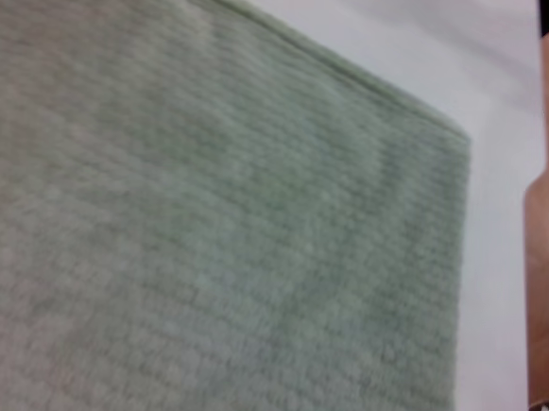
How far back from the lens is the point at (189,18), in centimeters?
35 centimeters

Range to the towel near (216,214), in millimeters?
292 millimeters

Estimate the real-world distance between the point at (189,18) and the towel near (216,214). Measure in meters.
0.13 meters

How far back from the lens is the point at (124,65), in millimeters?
313 millimeters

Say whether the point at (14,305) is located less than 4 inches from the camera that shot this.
No

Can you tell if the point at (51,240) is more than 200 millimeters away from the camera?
Yes

